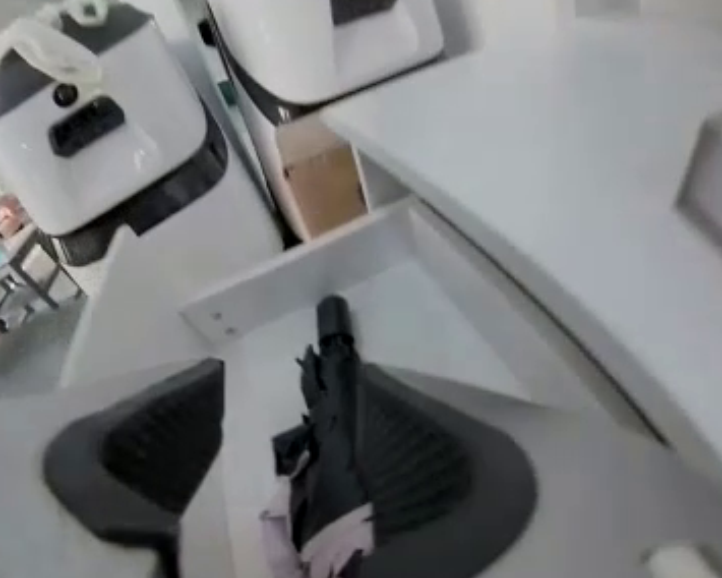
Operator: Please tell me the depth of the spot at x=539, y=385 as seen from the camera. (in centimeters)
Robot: about 26 centimeters
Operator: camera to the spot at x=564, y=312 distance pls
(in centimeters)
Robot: about 11 centimeters
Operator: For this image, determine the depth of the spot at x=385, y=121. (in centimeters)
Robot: about 23 centimeters
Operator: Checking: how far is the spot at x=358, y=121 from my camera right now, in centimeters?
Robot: about 24 centimeters
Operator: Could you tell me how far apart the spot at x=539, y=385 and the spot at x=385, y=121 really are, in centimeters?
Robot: about 26 centimeters
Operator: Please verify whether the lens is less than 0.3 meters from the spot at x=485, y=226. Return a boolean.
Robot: true
